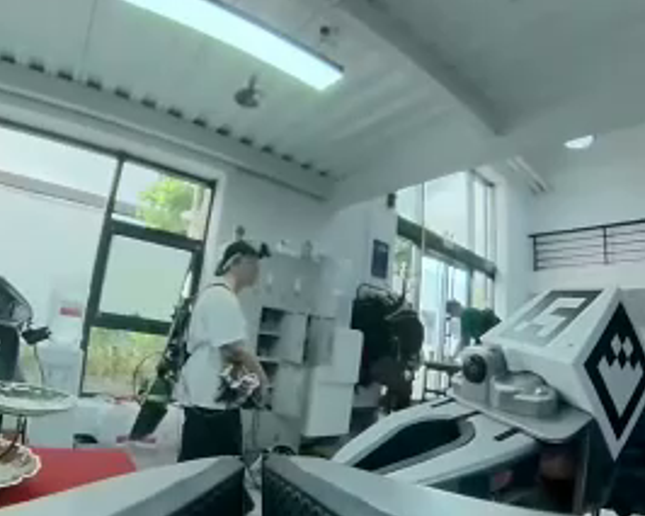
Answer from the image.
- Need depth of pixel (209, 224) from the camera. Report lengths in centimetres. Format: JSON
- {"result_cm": 340}
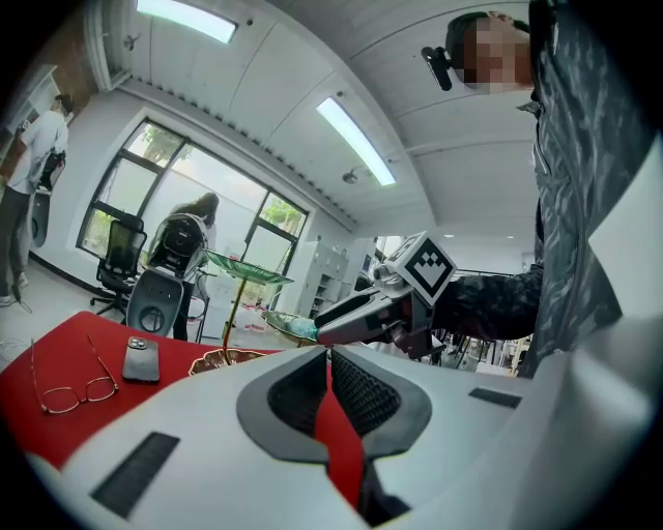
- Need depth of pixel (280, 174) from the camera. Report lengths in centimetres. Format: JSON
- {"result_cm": 241}
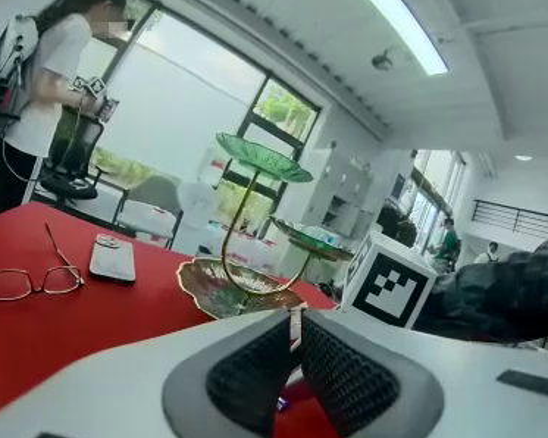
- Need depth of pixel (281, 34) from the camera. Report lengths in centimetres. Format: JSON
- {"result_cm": 222}
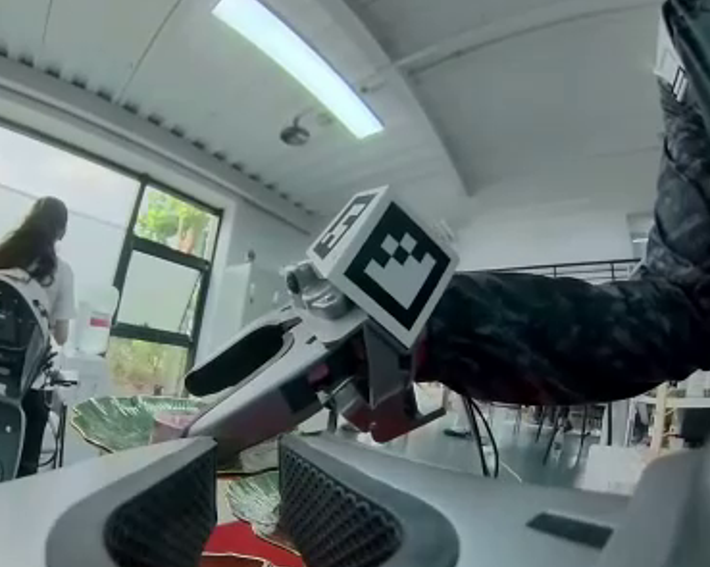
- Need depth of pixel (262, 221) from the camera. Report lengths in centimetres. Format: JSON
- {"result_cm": 321}
